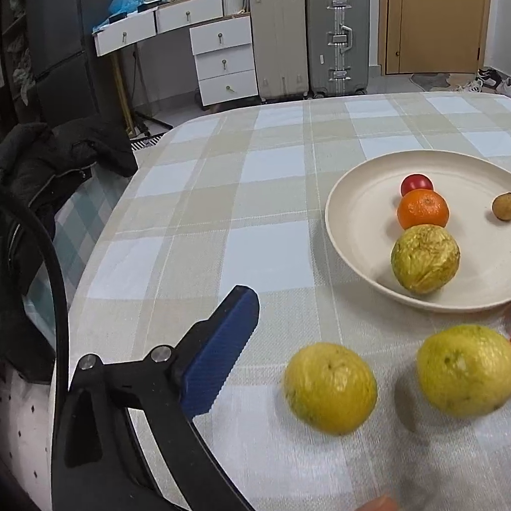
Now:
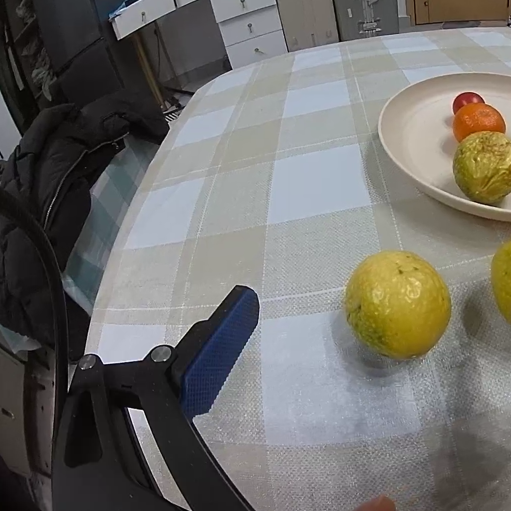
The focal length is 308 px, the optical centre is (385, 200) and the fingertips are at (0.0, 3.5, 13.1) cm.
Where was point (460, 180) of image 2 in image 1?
[396, 273]
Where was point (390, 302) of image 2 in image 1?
[319, 392]
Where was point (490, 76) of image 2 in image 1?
[443, 154]
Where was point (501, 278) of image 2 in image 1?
[424, 366]
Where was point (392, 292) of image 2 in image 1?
[321, 384]
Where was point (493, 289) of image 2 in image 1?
[418, 375]
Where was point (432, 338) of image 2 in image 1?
[356, 422]
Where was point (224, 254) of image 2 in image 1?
[179, 319]
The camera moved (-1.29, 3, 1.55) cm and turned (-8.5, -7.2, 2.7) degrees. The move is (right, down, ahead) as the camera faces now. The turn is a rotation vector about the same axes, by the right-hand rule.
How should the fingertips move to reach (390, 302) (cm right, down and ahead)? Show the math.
In image 1: (319, 392)
Lens distortion: too large to triangulate
Estimated depth ≈ 12.1 cm
Right of the camera ≈ 0.2 cm
Down from the camera ≈ 4.2 cm
Offset = (right, down, depth) − fingertips = (0.2, 4.2, 12.1) − (0.0, 3.5, 13.1) = (0.2, 0.7, -1.0) cm
Between the fingers? yes
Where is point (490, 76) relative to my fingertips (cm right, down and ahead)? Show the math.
In image 1: (443, 154)
Lens distortion: too large to triangulate
Estimated depth ≈ 30.0 cm
Right of the camera ≈ 11.4 cm
Down from the camera ≈ -13.4 cm
Offset = (right, down, depth) − fingertips = (11.4, -13.4, 30.0) − (0.0, 3.5, 13.1) = (11.4, -16.9, 16.9) cm
Between the fingers? no
